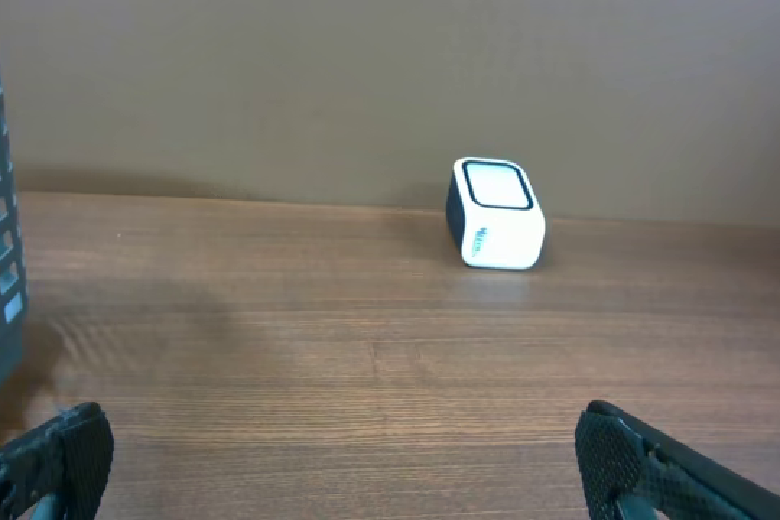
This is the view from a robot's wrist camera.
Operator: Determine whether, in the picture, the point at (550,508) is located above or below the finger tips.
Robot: The point at (550,508) appears below the finger tips in the picture.
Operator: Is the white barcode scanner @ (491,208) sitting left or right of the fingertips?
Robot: Easy: right.
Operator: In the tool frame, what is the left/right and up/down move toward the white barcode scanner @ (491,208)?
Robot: Go 15.5 centimeters right and 9.9 centimeters down.
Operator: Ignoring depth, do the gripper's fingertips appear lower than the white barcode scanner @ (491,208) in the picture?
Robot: Yes.
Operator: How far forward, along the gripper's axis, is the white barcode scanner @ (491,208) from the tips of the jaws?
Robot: Around 40.6 centimeters forward.
